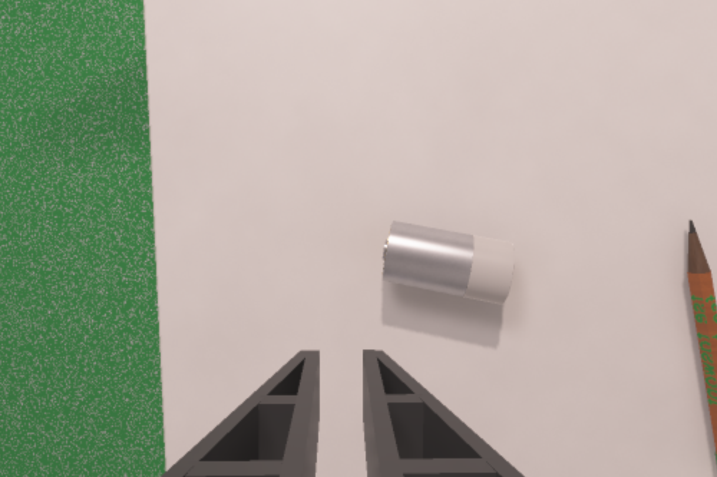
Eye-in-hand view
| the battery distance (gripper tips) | 8.6 cm |
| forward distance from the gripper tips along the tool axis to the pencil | 7.2 cm |
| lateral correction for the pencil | Right |
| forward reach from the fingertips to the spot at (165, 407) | 11.4 cm |
